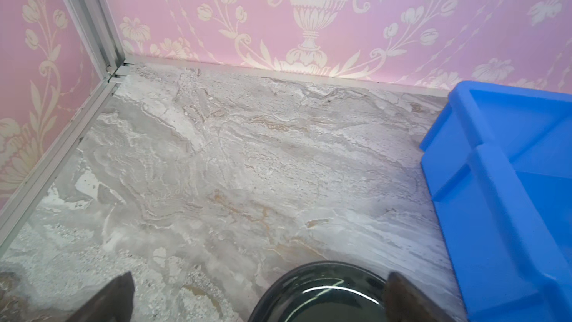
What distance is the blue plastic bin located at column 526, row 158 from the robot's fingertips?
A: 35 cm
B: 58 cm
Answer: A
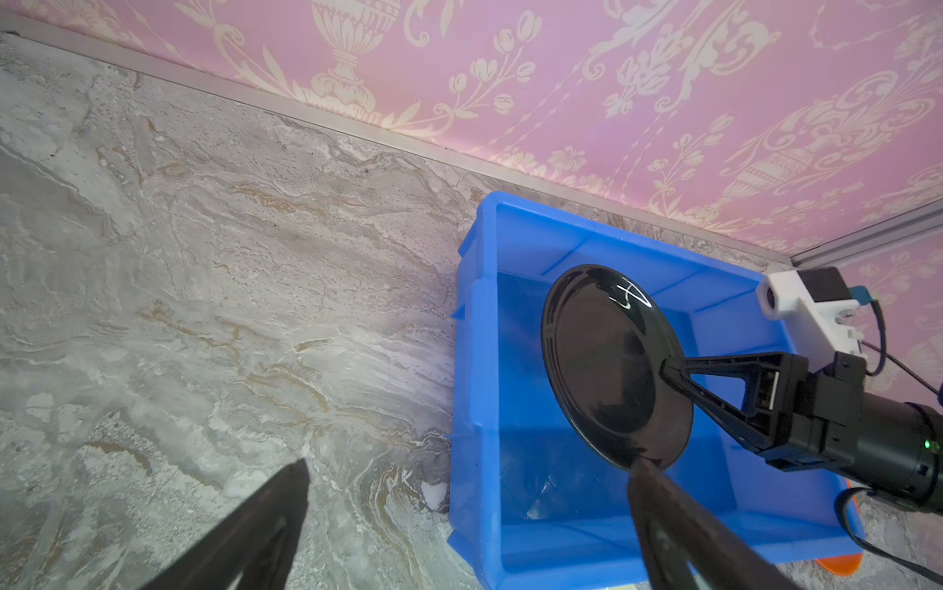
What distance is the blue bin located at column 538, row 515 from the robot's fingertips?
A: 11 cm
B: 23 cm
Answer: B
